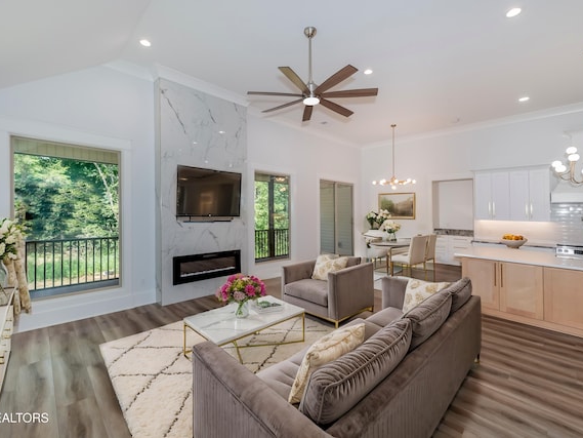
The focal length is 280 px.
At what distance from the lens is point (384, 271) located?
21.3 feet

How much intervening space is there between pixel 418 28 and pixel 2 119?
4.79 metres

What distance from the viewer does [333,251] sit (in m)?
7.56

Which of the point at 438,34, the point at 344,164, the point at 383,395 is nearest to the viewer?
the point at 383,395

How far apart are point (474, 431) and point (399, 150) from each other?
6.93 meters

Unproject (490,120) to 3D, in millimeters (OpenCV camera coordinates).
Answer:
(4340, -2153, 6202)

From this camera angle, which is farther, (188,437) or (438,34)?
(438,34)

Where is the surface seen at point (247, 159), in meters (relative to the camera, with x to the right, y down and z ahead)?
(-0.88, -1.18, 5.50)

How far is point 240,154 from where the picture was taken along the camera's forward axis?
517cm

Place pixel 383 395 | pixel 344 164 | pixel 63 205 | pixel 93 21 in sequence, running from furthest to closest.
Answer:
pixel 344 164 > pixel 63 205 > pixel 93 21 > pixel 383 395

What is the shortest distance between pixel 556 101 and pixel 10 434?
8271 millimetres

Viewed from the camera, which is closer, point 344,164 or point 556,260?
point 556,260

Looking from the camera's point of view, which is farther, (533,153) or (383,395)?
(533,153)

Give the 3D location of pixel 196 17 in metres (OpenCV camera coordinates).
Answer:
(-1.02, -2.15, 2.94)

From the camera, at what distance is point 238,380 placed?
130 centimetres

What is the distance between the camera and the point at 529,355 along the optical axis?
282 centimetres

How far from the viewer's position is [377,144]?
26.6 feet

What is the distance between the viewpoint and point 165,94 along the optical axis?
4.13 m

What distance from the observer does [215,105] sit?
4.75 m

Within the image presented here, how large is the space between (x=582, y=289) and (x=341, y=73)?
3.56 m

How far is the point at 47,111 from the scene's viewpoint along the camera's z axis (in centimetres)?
335

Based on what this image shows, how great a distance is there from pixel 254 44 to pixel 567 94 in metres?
5.38

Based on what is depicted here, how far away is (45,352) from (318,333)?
2876 mm
